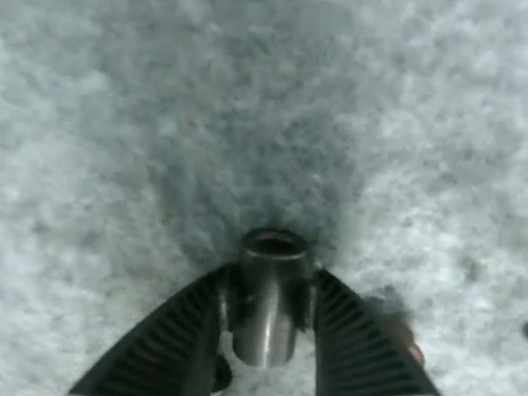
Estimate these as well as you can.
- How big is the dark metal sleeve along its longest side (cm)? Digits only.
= 3.6
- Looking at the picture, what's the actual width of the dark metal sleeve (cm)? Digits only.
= 1.8
